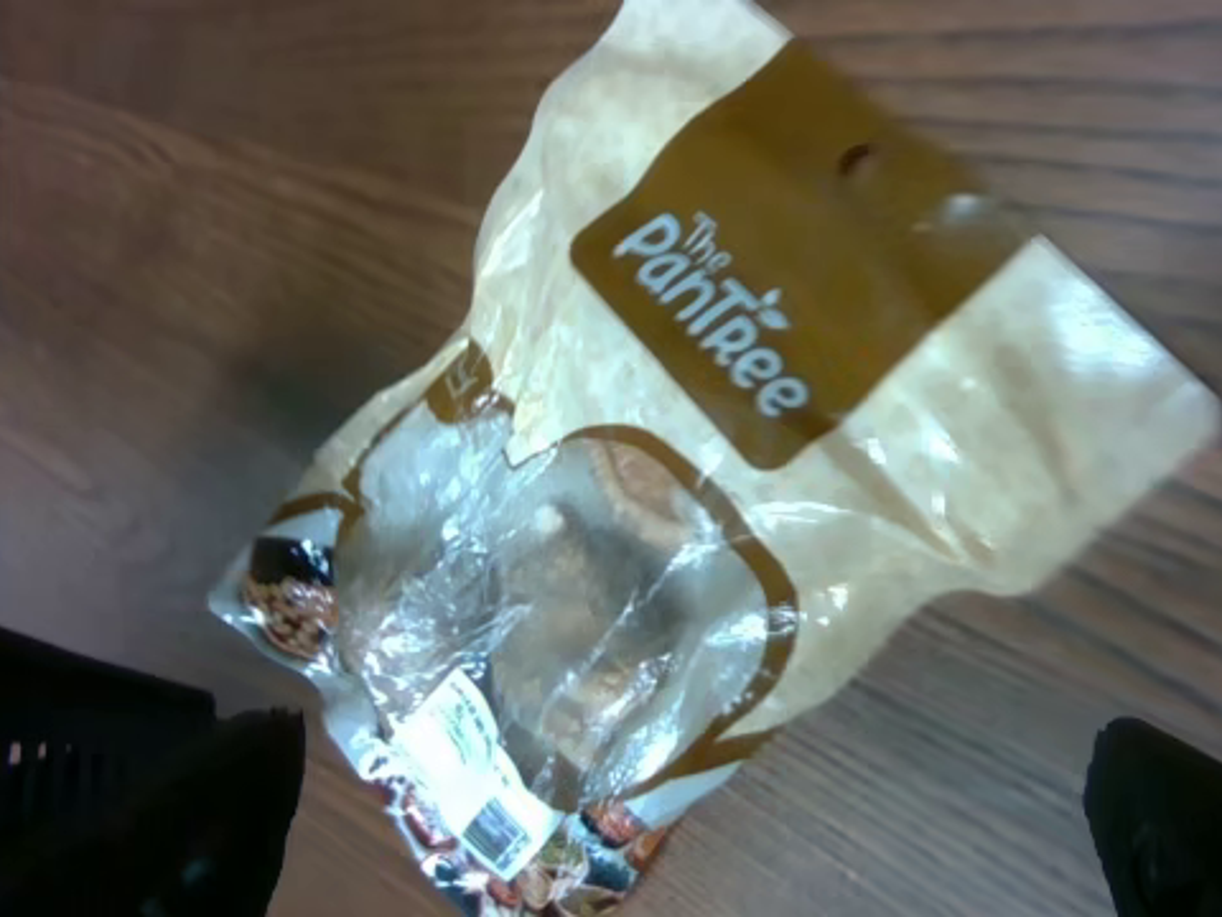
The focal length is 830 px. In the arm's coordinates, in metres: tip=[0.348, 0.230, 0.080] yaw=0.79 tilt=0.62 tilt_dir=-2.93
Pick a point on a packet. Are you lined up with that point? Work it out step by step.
Packet: at (787, 411)
Spot straight below the gripper: (908, 595)
Error right in the picture ≈ -0.020 m
Error up in the picture ≈ 0.038 m
Picture right, in the arm's axes = (cos(yaw), sin(yaw)) = (cos(0.79), sin(0.79)) = (0.704, 0.710)
Picture up, in the arm's axes = (-sin(yaw), cos(yaw)) = (-0.710, 0.704)
Move = error right * picture right + error up * picture up = -0.020 * (0.704, 0.710) + 0.038 * (-0.710, 0.704) = (-0.041, 0.013) m
Goal = tip + move = (0.348, 0.230) + (-0.041, 0.013) = (0.307, 0.243) m
Distance to move = sqrt((-0.041)^2 + 0.013^2) = 0.043 m
Lined up (within 0.02 m)? 0.043 >= 0.02, so no
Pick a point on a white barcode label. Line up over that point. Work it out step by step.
White barcode label: at (505, 824)
Spot straight below the gripper: (908, 595)
Error right in the picture ≈ -0.094 m
Error up in the picture ≈ -0.068 m
Picture right, in the arm's axes = (cos(yaw), sin(yaw)) = (cos(0.79), sin(0.79)) = (0.704, 0.710)
Picture up, in the arm's axes = (-sin(yaw), cos(yaw)) = (-0.710, 0.704)
Move = error right * picture right + error up * picture up = -0.094 * (0.704, 0.710) + (-0.068) * (-0.710, 0.704) = (-0.018, -0.115) m
Goal = tip + move = (0.348, 0.230) + (-0.018, -0.115) = (0.330, 0.115) m
Distance to move = sqrt((-0.018)^2 + (-0.115)^2) = 0.116 m
Already lined up (within 0.02 m)? 0.116 >= 0.02, so no
